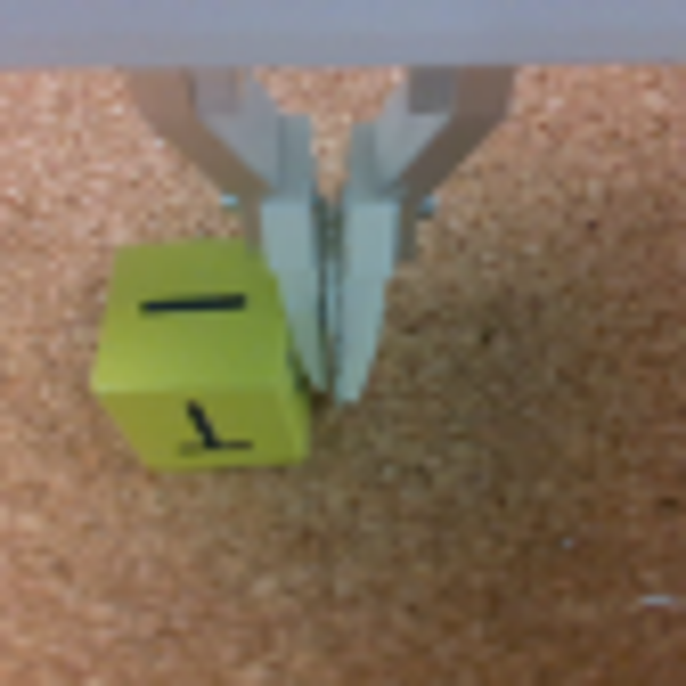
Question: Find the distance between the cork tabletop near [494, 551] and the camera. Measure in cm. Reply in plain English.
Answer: It's about 16.5 centimetres away.

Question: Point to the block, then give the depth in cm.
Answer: [200, 371], 21.6 centimetres

